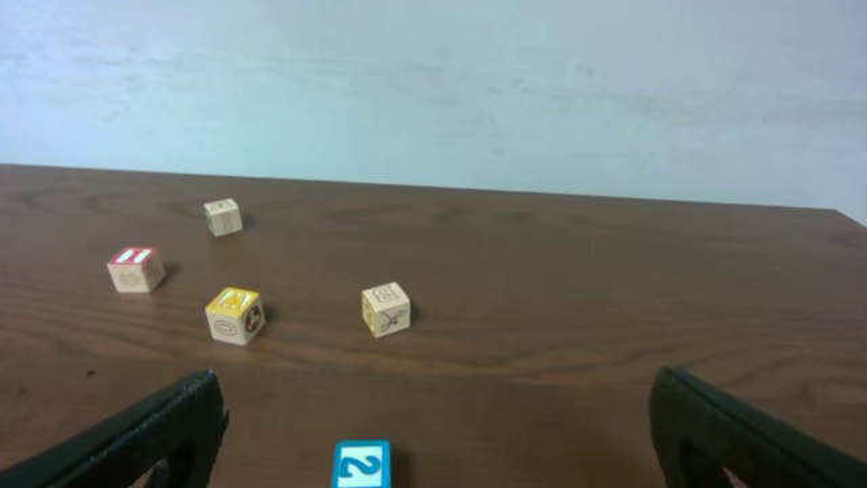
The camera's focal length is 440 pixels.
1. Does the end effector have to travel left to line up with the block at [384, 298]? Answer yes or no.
yes
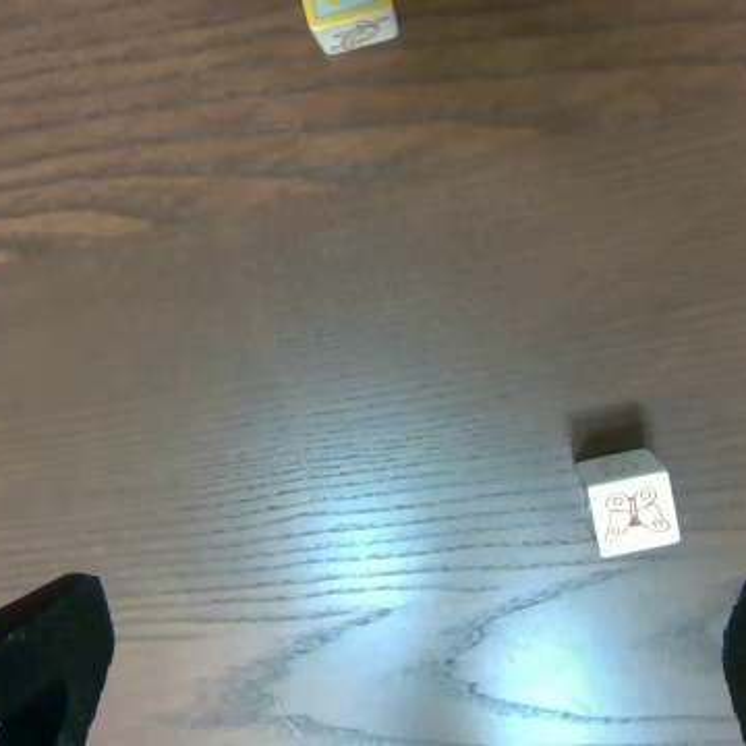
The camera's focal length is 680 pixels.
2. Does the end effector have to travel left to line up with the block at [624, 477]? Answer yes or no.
no
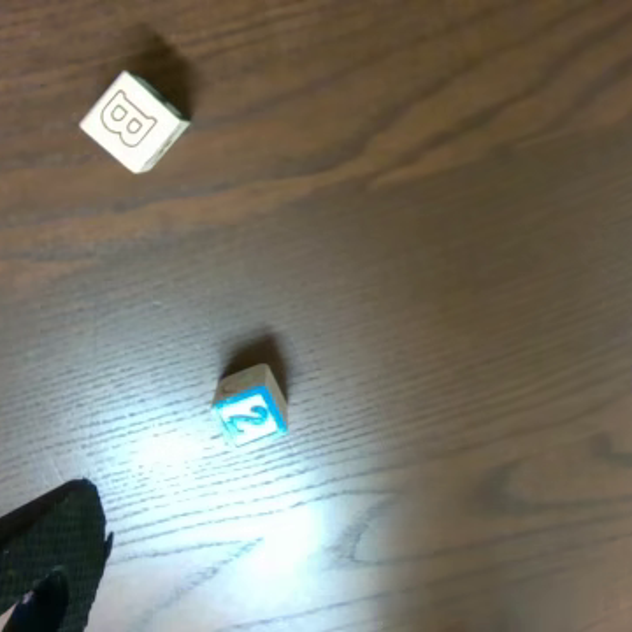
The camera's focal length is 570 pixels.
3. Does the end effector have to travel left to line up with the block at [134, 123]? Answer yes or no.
yes
